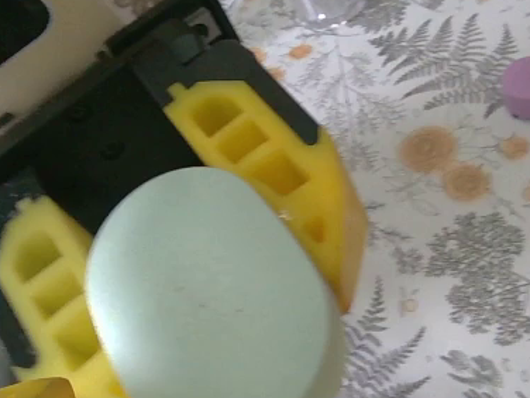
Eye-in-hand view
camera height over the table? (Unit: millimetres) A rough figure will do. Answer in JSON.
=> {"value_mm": 298}
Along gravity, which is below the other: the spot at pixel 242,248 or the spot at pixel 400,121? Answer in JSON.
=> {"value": "spot at pixel 400,121"}
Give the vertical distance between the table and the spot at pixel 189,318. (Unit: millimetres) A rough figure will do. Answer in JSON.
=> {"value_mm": 220}
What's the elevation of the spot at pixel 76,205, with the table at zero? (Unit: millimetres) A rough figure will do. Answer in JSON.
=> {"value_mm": 203}
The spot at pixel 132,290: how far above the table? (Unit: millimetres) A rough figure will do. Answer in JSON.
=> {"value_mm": 222}
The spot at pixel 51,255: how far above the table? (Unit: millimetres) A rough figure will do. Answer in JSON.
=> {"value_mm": 215}
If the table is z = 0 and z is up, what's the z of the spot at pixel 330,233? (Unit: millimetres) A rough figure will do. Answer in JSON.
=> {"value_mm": 204}
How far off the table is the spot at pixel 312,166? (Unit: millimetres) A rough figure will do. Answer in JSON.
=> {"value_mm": 209}
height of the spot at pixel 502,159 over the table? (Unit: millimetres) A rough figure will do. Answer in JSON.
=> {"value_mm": 0}
